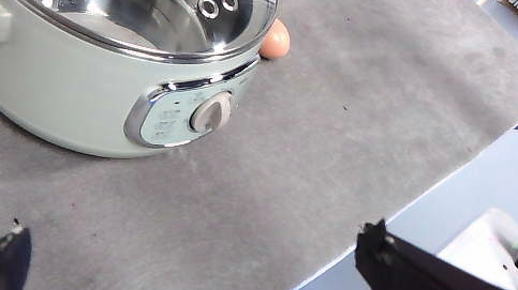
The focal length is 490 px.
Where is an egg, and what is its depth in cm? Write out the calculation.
Location: (276, 46)
Opposite edges: (270, 58), (285, 27)
Apparent size = √((285 − 270)² + (58 − 27)²) = 34 px
Actual size ≈ 4.2 cm
Distance = focal length × actual size ÷ apparent size = 490 × 4.2 ÷ 34 = 60.5 cm
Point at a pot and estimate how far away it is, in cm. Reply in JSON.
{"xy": [114, 19], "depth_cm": 49.6}
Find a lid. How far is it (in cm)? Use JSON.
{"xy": [213, 3], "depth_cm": 44.8}
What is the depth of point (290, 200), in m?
0.470
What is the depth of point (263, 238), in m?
0.435
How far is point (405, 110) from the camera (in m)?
0.624
